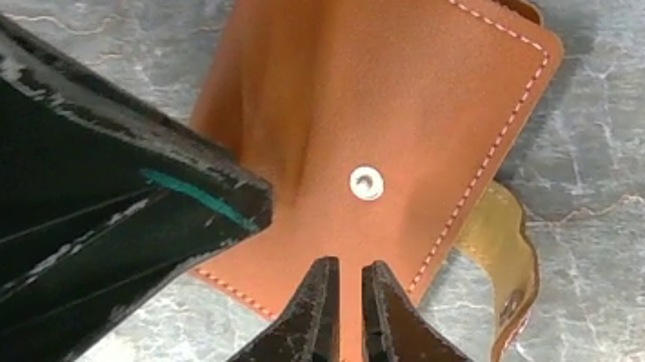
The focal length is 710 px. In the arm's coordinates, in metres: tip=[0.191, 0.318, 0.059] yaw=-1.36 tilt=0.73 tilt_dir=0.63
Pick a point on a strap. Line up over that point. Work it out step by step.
Strap: at (493, 237)
Where the gripper would land: (391, 237)
Error right in the picture: about 0.024 m
Error up in the picture: about -0.001 m
Picture right, in the arm's axes = (cos(yaw), sin(yaw)) = (cos(-1.36), sin(-1.36)) = (0.209, -0.978)
Picture up, in the arm's axes = (-sin(yaw), cos(yaw)) = (0.978, 0.209)
Move = error right * picture right + error up * picture up = 0.024 * (0.209, -0.978) + (-0.001) * (0.978, 0.209) = (0.004, -0.024) m
Target = tip + move = (0.191, 0.318) + (0.004, -0.024) = (0.195, 0.294) m
Length of the move = sqrt(0.004^2 + (-0.024)^2) = 0.024 m
Already lined up (within 0.02 m)? 0.024 >= 0.02, so no
